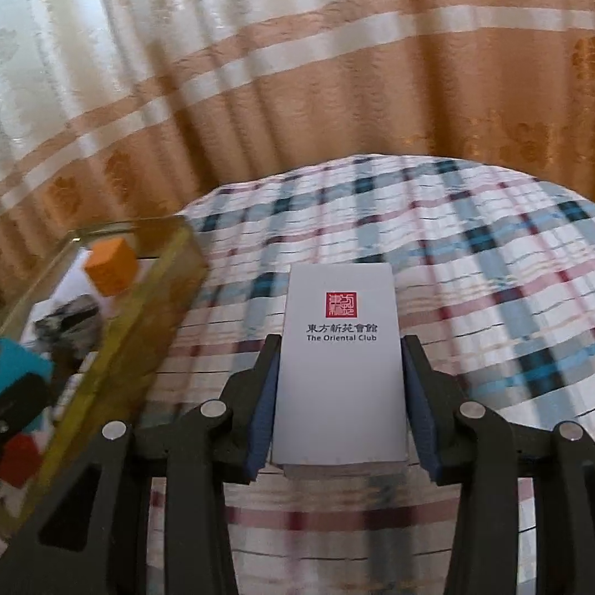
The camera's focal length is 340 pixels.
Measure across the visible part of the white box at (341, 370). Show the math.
Real size ~ 3.9 cm
Endpoints: (280, 370), (402, 370)
Apparent size = 402 - 280 = 122 px
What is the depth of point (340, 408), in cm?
9.5
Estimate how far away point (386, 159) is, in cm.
34.6
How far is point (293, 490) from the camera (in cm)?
13.0
